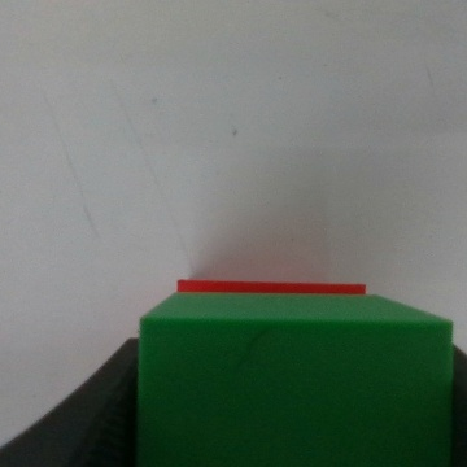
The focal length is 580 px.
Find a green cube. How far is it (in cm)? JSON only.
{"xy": [296, 380], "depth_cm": 8.8}
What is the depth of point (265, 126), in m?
0.205
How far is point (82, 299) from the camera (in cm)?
19.1
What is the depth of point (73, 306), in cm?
19.1
